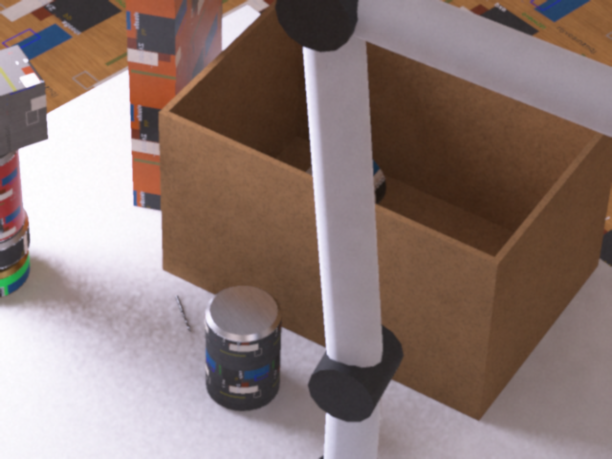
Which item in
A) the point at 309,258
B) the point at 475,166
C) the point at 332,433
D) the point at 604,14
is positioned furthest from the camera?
the point at 604,14

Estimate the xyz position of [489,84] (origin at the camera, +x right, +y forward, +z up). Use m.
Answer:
(0.140, 1.759, 0.111)

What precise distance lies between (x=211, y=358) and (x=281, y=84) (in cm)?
37.1

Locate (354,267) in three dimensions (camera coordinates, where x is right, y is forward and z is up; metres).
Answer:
(0.041, 1.950, -0.032)

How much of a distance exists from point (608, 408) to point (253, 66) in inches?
20.00

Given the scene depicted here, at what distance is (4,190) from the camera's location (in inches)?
90.29

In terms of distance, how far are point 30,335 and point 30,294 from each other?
5.8cm

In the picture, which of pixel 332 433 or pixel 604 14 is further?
pixel 604 14

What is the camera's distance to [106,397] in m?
2.29

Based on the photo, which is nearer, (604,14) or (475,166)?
(475,166)

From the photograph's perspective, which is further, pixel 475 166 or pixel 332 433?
pixel 475 166

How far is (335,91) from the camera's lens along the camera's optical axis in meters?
1.82

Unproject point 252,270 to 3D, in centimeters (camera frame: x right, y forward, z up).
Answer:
(-5.4, 233.3, -4.1)

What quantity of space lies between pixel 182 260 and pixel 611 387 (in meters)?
0.46

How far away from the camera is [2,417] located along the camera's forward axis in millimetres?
2267

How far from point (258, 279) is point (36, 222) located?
278 millimetres

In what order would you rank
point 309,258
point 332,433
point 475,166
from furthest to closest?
point 475,166, point 309,258, point 332,433

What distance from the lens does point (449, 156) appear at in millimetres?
2453

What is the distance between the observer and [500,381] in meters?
2.29

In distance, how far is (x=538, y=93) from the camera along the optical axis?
68.71 inches

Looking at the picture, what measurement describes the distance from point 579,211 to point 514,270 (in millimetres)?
148

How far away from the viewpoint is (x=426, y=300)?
2212 millimetres

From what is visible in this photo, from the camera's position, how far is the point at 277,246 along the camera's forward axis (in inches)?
90.06
